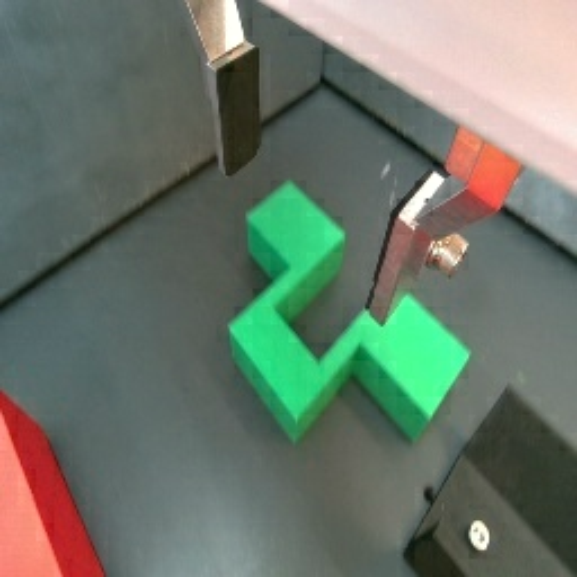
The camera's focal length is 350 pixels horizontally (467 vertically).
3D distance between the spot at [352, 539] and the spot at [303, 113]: 12.1 inches.
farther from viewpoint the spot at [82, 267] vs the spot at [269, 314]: The spot at [82, 267].
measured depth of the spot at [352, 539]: 7.6 inches.
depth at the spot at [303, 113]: 14.9 inches.
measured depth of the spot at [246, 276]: 10.9 inches.
